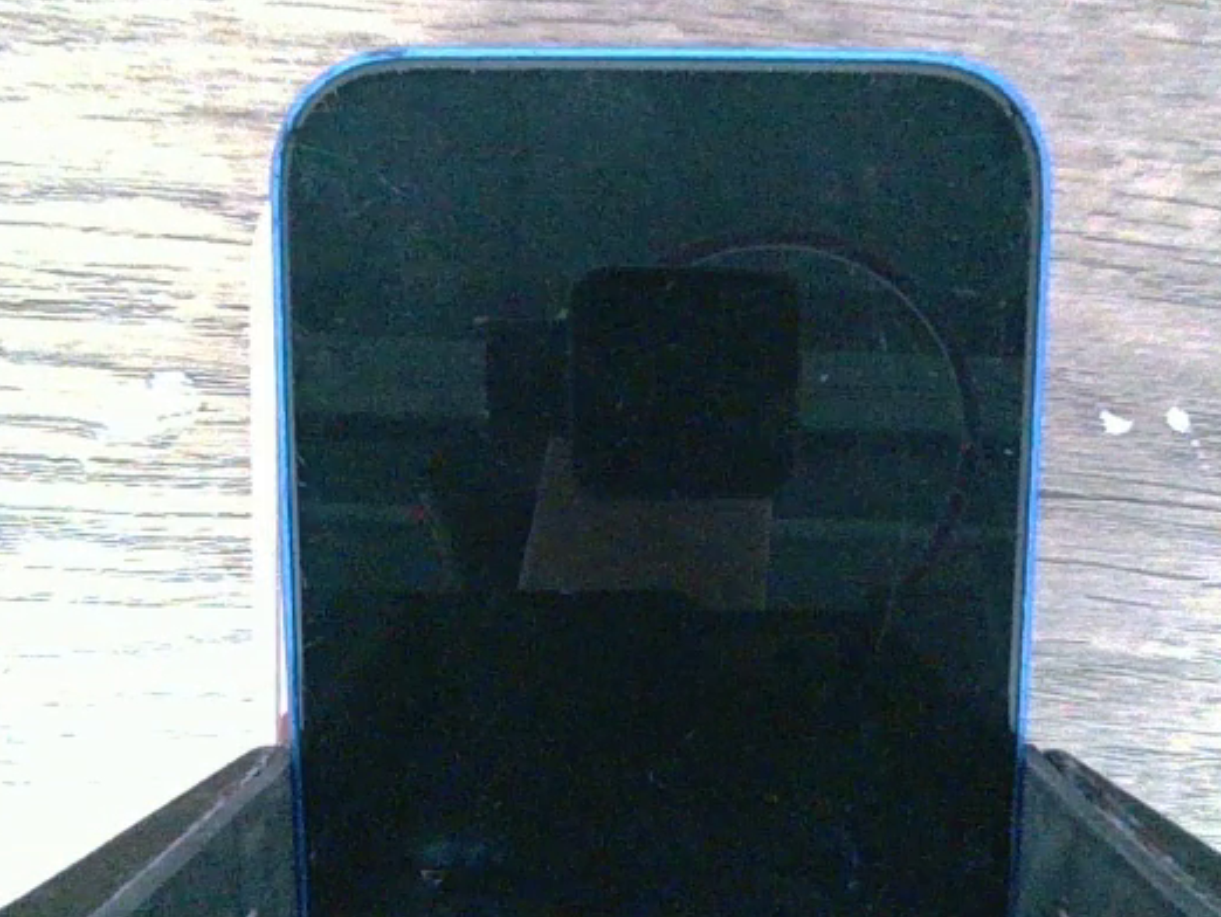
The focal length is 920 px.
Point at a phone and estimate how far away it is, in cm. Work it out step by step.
Pixel: (660, 335)
Edge pixels: (281, 542), (1032, 542)
Size in pixels = 1032 - 281 = 751 px
Real size ~ 7.0 cm
Distance from the camera = focal length * real size / size in pixels = 920 * 7.0 / 751 = 8.6 cm
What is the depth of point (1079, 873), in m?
0.078
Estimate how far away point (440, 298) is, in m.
0.083
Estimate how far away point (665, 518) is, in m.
0.085
